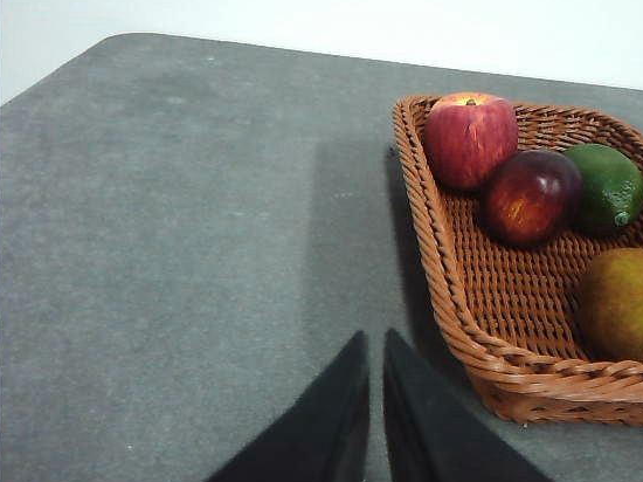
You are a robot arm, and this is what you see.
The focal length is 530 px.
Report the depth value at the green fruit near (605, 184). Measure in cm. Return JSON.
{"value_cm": 35.0}
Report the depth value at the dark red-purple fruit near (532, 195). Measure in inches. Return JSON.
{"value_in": 12.8}
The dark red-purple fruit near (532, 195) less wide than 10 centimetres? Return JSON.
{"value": true}
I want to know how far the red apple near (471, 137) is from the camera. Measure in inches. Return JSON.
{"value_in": 14.3}
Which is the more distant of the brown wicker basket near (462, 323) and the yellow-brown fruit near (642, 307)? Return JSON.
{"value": "yellow-brown fruit"}
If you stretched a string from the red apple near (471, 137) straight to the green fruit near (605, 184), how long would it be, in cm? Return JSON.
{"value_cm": 9.2}
